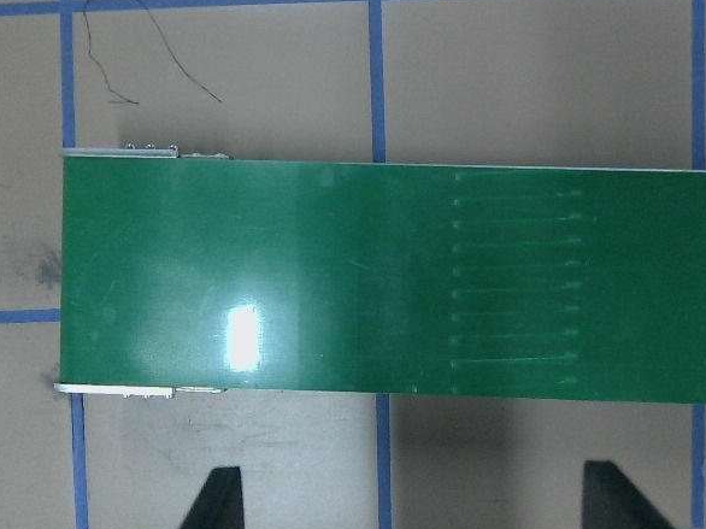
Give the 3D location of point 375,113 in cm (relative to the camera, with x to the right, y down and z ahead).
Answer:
(1.7, -11.6, 43.1)

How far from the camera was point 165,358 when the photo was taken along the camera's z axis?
0.37 m

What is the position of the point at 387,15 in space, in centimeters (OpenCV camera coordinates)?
(2.6, -19.1, 43.0)

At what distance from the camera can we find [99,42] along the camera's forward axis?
442mm

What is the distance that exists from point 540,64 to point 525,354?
223mm

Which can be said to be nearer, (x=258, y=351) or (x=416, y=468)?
(x=258, y=351)

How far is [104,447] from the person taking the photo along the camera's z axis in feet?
1.46

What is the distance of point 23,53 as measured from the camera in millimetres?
445

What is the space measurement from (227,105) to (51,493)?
1.110ft

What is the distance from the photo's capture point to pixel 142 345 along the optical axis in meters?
0.37

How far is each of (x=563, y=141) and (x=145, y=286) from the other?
0.32m

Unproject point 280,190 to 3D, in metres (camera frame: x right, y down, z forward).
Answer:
(-0.048, -0.048, 0.368)

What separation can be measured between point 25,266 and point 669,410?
1.688 feet

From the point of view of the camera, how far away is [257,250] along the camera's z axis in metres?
0.37

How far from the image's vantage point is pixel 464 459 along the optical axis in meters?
0.43

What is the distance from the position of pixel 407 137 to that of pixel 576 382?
21.5cm

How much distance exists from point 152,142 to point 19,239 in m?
0.13

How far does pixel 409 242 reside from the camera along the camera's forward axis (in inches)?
14.39

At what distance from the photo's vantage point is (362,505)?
433mm
